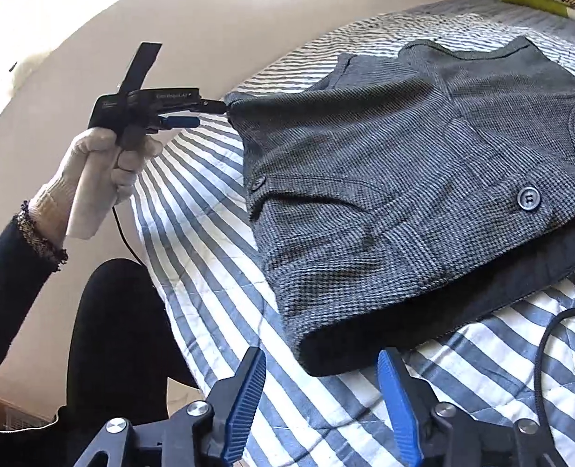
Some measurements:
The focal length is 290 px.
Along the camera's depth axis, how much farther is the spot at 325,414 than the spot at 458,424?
Approximately 0.088 metres.
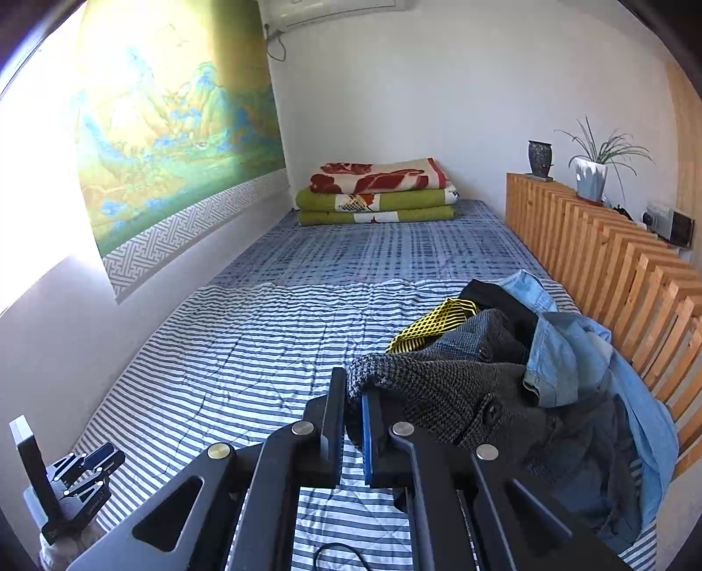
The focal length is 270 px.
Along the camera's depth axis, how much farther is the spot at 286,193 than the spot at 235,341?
Approximately 1.157 metres.
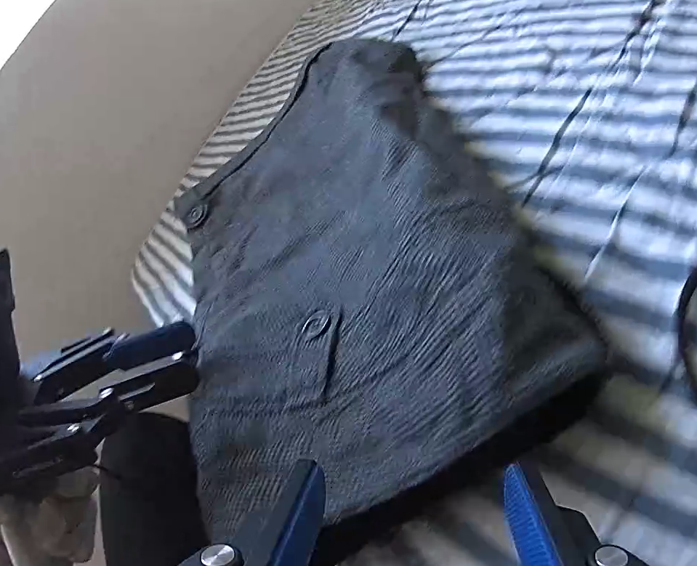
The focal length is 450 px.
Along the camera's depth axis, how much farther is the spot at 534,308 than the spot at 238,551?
Approximately 0.071 metres.
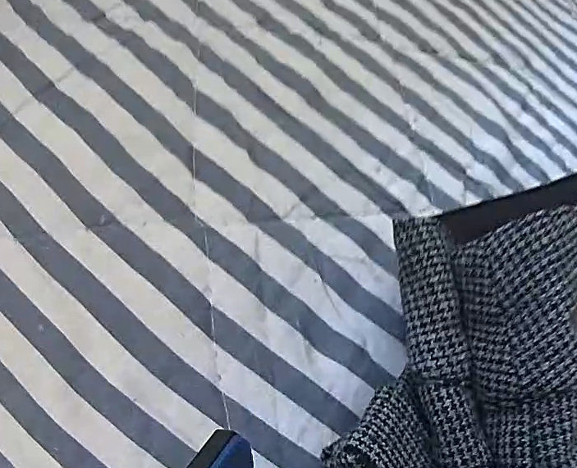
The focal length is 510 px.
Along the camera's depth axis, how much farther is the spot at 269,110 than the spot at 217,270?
Approximately 0.041 metres.
